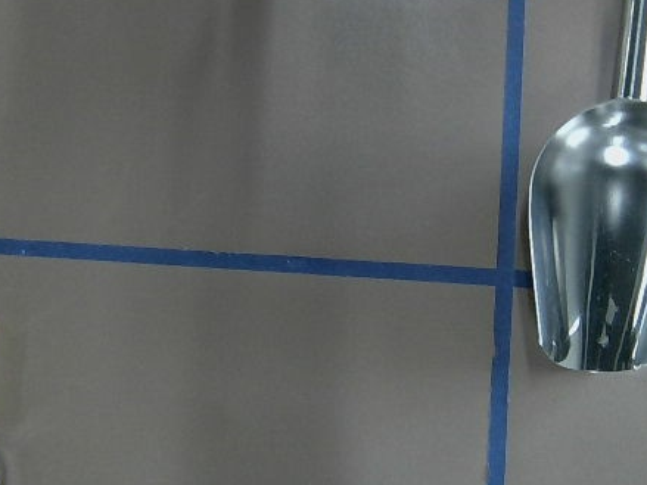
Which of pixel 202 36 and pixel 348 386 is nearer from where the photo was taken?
pixel 348 386

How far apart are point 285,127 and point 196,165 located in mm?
59

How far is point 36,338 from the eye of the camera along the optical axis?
414 mm

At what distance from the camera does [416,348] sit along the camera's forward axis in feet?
1.301

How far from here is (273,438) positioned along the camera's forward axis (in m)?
0.398

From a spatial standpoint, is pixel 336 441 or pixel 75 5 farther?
pixel 75 5

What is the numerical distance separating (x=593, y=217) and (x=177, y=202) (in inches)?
9.41

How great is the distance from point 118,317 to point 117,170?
9.0 centimetres

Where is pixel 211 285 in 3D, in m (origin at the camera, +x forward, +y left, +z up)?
(0.409, 0.067, -0.026)

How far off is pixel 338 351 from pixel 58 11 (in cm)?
27.7

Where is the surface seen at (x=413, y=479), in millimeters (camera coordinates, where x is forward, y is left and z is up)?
(389, -51, -136)

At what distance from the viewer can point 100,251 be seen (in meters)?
0.416

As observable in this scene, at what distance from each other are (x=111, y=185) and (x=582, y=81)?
292 mm

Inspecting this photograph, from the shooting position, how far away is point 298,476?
15.54 inches

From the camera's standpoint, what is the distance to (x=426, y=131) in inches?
16.08

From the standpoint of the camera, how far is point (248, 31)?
42.3cm

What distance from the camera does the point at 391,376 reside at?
0.396 meters

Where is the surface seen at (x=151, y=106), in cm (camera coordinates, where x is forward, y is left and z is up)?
(42.3, 10.7, 8.4)

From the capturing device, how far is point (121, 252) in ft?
1.363

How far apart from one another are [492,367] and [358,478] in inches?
3.93

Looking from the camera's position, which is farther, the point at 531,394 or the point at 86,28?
the point at 86,28
